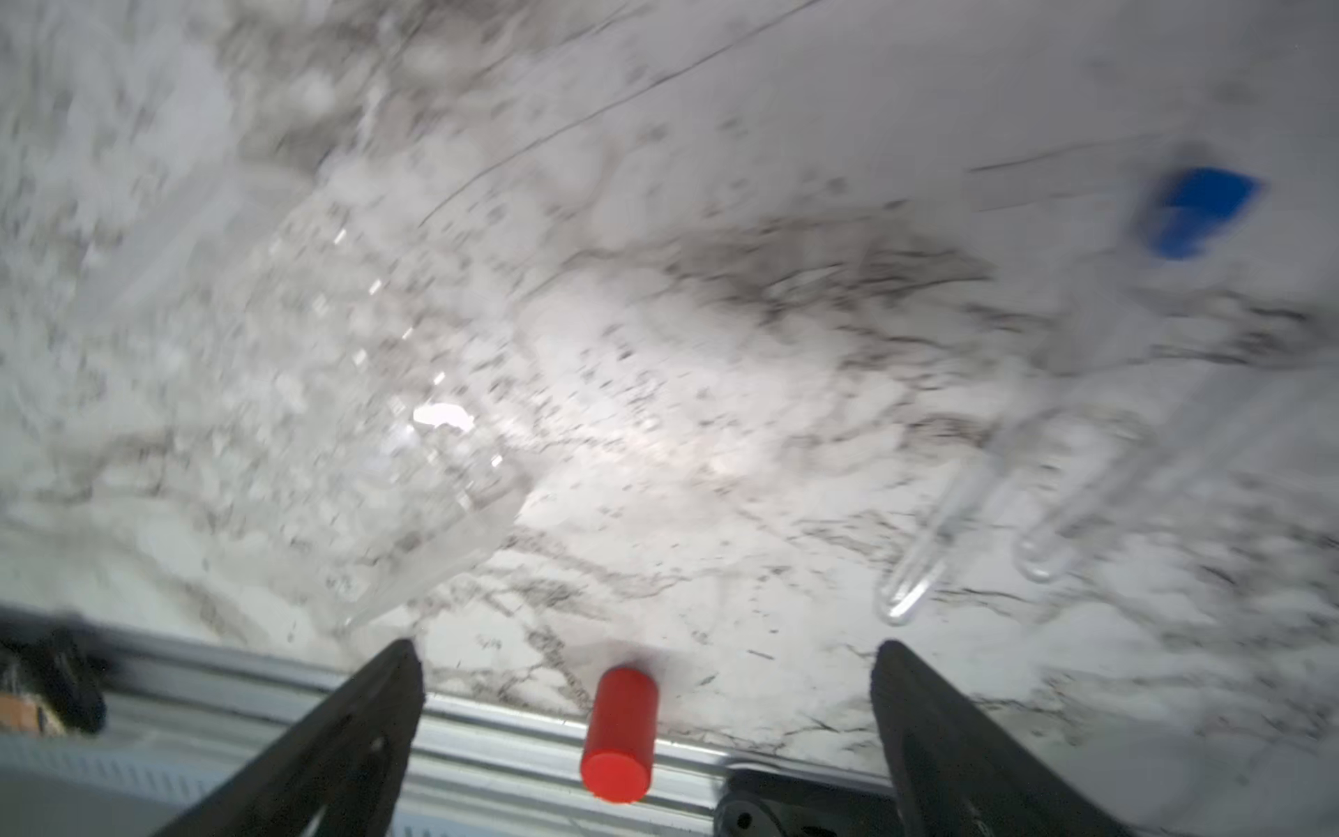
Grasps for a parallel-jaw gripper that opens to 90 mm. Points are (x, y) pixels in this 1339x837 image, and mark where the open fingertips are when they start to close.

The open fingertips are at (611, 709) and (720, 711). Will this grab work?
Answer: No

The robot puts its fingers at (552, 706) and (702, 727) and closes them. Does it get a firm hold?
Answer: Yes

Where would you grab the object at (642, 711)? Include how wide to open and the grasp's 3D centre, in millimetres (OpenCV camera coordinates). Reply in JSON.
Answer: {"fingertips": [[570, 697], [682, 722]], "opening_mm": 51, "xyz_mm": [-10, 129, 210]}

